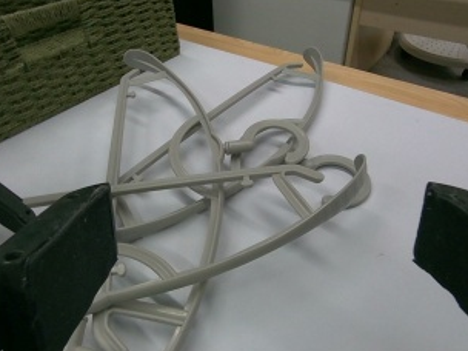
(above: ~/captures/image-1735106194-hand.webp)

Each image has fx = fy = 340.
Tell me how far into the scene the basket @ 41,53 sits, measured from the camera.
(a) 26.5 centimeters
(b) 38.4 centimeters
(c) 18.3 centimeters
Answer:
(b) 38.4 centimeters
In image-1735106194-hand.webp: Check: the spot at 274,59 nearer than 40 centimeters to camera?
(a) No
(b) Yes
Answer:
(a) No
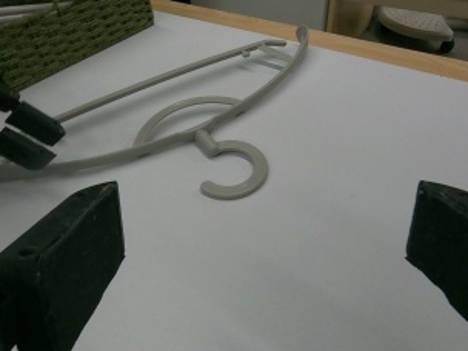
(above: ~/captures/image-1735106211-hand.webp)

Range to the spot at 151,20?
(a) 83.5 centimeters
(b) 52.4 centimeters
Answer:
(b) 52.4 centimeters
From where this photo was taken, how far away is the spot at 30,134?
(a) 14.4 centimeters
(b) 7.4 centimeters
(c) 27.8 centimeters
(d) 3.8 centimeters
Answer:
(c) 27.8 centimeters
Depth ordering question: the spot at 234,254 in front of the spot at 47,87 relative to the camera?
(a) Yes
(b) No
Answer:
(a) Yes
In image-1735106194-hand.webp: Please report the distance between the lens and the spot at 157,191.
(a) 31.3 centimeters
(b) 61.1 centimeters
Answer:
(a) 31.3 centimeters
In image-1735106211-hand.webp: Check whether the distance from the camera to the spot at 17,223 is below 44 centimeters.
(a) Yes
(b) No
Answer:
(a) Yes
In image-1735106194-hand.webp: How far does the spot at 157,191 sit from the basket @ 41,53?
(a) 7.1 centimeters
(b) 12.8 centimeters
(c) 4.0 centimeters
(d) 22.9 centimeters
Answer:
(d) 22.9 centimeters
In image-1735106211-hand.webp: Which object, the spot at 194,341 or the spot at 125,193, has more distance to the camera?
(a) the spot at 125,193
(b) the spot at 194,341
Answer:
(a) the spot at 125,193
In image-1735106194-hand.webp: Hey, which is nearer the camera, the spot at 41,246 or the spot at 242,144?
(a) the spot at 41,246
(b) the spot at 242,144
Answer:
(a) the spot at 41,246
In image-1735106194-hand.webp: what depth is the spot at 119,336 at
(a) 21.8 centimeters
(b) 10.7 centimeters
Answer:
(a) 21.8 centimeters
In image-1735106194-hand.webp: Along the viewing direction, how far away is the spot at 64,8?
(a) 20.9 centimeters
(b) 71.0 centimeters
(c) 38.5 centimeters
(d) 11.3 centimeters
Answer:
(c) 38.5 centimeters
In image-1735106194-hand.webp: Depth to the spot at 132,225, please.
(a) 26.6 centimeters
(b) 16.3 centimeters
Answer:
(a) 26.6 centimeters
